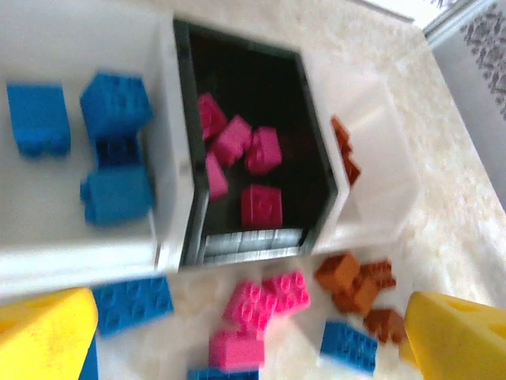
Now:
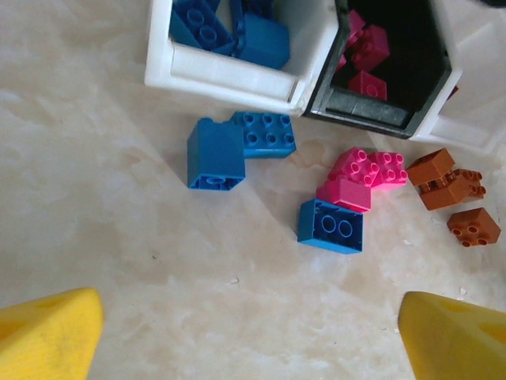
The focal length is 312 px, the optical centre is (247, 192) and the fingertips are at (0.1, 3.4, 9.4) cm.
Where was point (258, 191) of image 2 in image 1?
[135, 368]
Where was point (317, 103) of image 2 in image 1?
[191, 255]
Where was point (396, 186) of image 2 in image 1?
[300, 307]
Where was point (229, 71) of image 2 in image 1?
[71, 258]
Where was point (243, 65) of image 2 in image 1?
[88, 247]
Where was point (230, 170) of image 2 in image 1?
out of view
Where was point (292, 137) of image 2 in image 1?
[166, 299]
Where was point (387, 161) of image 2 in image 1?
[285, 288]
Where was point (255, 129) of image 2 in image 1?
[118, 304]
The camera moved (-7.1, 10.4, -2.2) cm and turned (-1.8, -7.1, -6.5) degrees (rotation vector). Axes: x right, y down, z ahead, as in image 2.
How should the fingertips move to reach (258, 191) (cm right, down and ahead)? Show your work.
Same point in image 1: (135, 368)
Lens distortion: small
With the camera's turn undone = (135, 368) rotated by (1.8, 7.1, 6.5) degrees = (161, 338)
Parallax in y = 338 − 191 = 147 px
Pixels from centre = 338 − 192 = 146 px
Depth = (focal length × move down − pixels from centre × move ahead) ÷ parallax = (312 × 10.4 − 146 × (-2.2)) ÷ 147 = (3244.8 − (-321.2)) ÷ 147 = 3566 ÷ 147 = 24.3 cm
Right of the camera = (x − centre x) × depth ÷ focal length = (258 − 247) × 24.3 ÷ 312 = 0.9 cm
Down from the camera = (y − centre y) × depth ÷ focal length = (191 − 192) × 24.3 ÷ 312 = -0.1 cm
From the fingertips = (right, down, depth) − fingertips = (0.9, -0.1, 24.3) − (0.1, 3.4, 9.4) = (0.8, -3.5, 14.9) cm
Would the fingertips close on that exact spot? no
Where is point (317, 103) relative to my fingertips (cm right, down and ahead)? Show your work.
Same point in image 1: (191, 255)
Lens distortion: small
With the camera's turn undone = (191, 255) rotated by (1.8, 7.1, 6.5) degrees = (224, 240)
Parallax in y = 240 − 103 = 137 px
Pixels from centre = 240 − 192 = 48 px
Depth = (focal length × move down − pixels from centre × move ahead) ÷ parallax = (312 × 10.4 − 48 × (-2.2)) ÷ 137 = (3244.8 − (-105.6)) ÷ 137 = 3350.4 ÷ 137 = 24.5 cm
Right of the camera = (x − centre x) × depth ÷ focal length = (317 − 247) × 24.5 ÷ 312 = 5.5 cm
Down from the camera = (y − centre y) × depth ÷ focal length = (103 − 192) × 24.5 ÷ 312 = -7.0 cm
From the fingertips = (right, down, depth) − fingertips = (5.5, -7.0, 24.5) − (0.1, 3.4, 9.4) = (5.4, -10.4, 15.1) cm
Would the fingertips close on that exact spot? no
